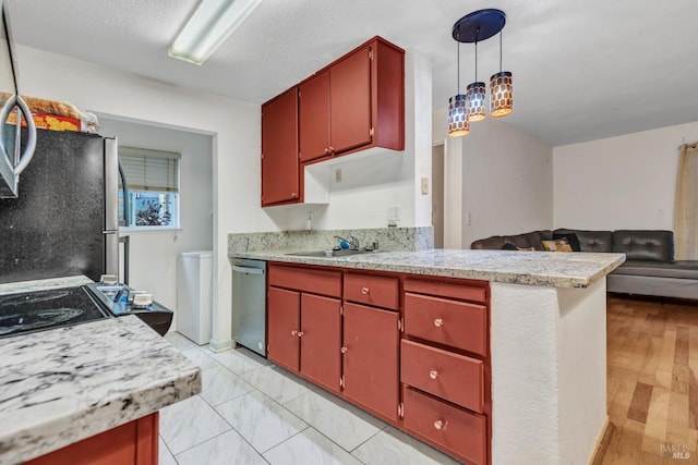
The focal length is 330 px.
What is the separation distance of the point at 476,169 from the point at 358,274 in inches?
104

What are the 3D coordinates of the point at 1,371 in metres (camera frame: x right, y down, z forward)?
(-0.46, 0.18, 0.44)

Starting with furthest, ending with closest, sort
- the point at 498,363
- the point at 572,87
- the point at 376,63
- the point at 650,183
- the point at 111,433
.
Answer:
1. the point at 650,183
2. the point at 572,87
3. the point at 376,63
4. the point at 498,363
5. the point at 111,433

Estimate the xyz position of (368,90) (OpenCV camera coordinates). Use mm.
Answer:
(120, -892, 2076)

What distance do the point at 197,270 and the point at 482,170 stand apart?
329cm

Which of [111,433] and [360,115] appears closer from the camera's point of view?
[111,433]

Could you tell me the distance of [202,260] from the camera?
3.01 metres

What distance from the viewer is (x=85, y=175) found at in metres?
1.61

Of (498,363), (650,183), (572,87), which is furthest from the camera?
(650,183)

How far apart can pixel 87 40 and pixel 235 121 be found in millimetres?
1122

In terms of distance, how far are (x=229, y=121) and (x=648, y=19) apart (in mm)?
3088

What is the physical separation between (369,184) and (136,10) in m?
1.71

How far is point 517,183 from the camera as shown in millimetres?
4750

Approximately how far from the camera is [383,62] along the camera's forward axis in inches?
82.3

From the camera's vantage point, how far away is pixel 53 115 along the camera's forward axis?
1624 mm

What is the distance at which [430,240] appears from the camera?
90.3 inches

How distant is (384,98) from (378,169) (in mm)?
516

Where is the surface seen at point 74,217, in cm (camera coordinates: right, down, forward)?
(-128, -7, 154)

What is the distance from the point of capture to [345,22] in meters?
1.91

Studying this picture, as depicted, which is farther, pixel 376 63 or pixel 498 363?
pixel 376 63

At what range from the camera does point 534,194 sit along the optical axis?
528 cm

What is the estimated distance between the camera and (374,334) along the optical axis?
1698 mm

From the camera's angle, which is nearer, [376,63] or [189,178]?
[376,63]
